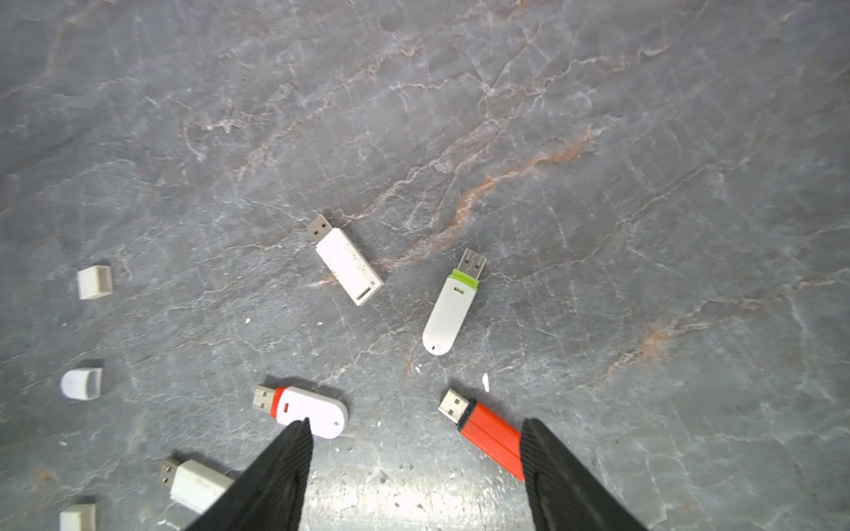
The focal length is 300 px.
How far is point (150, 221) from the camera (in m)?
0.198
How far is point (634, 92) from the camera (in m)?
0.158
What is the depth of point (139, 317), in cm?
19.3
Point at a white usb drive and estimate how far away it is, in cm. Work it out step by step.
Pixel: (450, 310)
Opposite edges: (431, 352), (475, 252)
Apparent span = sqrt((475 - 431)**2 + (352 - 252)**2) = 109 px
True span ~ 5.5 cm
Depth = focal length * true span / apparent span = 300 * 5.5 / 109 = 15.1 cm
